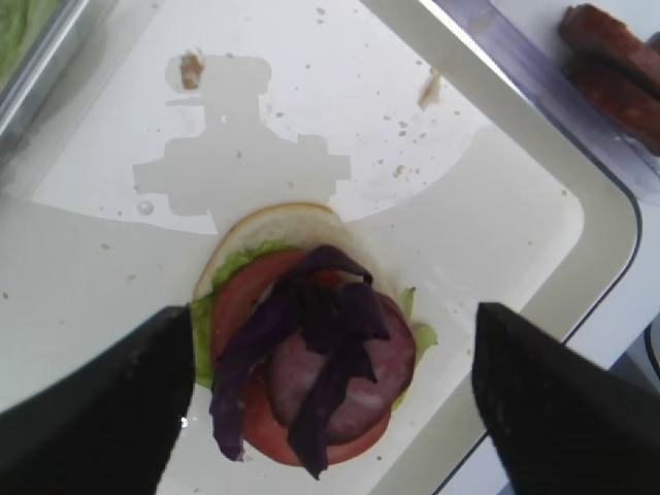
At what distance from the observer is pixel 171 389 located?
0.346 ft

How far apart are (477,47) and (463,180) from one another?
0.056 metres

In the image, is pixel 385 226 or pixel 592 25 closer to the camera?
pixel 592 25

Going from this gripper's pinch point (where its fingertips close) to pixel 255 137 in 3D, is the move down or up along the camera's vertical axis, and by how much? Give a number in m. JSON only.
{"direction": "up", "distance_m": 0.062}

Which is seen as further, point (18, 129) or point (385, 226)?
point (385, 226)

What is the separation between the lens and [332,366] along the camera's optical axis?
180mm

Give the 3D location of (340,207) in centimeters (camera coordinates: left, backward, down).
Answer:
(-0.4, -21.8, -0.7)

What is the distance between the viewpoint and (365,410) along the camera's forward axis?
0.639 ft

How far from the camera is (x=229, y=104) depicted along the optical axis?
0.651 ft

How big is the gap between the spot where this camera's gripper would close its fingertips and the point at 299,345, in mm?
70

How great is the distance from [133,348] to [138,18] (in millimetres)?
137

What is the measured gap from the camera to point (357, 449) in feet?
0.684

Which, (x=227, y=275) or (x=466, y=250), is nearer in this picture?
(x=227, y=275)

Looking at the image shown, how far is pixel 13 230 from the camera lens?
0.647 feet

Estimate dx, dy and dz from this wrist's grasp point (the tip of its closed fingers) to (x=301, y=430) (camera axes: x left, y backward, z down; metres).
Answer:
(0.012, -0.066, 0.049)

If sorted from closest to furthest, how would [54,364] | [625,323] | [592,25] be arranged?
[592,25], [54,364], [625,323]

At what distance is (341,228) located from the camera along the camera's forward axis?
8.19 inches

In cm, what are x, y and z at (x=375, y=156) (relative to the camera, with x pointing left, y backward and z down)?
(-1.9, -21.4, -2.8)

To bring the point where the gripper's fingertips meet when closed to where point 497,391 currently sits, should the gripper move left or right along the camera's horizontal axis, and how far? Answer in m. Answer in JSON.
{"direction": "right", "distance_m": 0.034}

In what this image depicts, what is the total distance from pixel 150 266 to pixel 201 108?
0.068 m

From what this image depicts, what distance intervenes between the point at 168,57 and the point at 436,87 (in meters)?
0.107

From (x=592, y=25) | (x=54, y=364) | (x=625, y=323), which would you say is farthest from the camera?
(x=625, y=323)

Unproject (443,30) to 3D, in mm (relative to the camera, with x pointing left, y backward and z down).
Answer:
(-44, -199, -76)

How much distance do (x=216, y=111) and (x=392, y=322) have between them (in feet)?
0.349

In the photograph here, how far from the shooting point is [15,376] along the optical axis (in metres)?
0.214

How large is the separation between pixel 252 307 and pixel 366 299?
0.161 ft

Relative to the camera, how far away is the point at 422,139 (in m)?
0.216
